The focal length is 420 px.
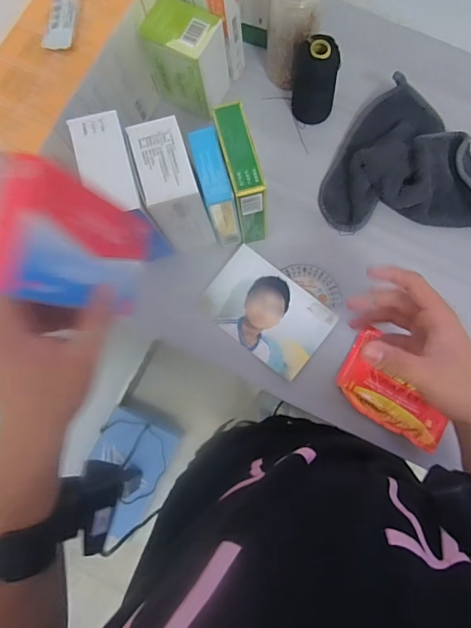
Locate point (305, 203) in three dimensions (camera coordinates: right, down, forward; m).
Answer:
(0.092, -0.144, 0.533)

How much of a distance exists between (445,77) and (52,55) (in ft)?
1.61

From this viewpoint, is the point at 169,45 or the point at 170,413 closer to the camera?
the point at 169,45

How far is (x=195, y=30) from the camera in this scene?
0.46 m

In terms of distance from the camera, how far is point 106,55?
435 mm

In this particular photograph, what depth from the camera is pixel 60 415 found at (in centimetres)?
31.6

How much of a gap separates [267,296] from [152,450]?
90.3 centimetres

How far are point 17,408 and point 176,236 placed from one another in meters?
0.24

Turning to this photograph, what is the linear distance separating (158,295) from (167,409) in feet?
1.18

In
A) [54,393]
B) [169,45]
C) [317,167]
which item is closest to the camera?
[54,393]

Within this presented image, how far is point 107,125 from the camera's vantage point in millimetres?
405

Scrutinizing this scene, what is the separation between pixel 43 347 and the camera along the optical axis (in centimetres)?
29.3

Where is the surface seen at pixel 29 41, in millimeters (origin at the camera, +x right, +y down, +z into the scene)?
(-207, -277, 435)

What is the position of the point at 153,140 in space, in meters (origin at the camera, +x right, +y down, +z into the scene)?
(-0.077, -0.167, 0.404)

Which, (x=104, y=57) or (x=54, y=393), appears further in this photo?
(x=104, y=57)

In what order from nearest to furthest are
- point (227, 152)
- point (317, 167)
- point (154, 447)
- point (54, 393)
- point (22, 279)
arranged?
point (22, 279), point (54, 393), point (227, 152), point (317, 167), point (154, 447)

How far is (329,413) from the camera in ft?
1.63

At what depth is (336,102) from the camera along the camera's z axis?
546mm

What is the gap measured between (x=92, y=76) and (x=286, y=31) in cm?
22.4

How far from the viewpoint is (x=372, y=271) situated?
36.3 centimetres

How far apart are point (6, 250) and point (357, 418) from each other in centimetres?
39.6

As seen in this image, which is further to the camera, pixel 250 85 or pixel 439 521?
pixel 250 85

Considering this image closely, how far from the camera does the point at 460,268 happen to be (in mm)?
529
